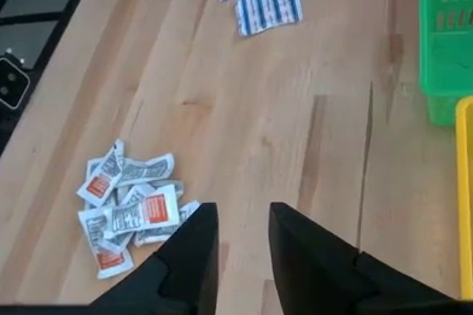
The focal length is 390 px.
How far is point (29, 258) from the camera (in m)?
0.343
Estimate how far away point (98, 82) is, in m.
0.422
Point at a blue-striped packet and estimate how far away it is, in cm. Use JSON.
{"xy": [268, 9], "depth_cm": 39.1}
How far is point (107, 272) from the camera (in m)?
0.306
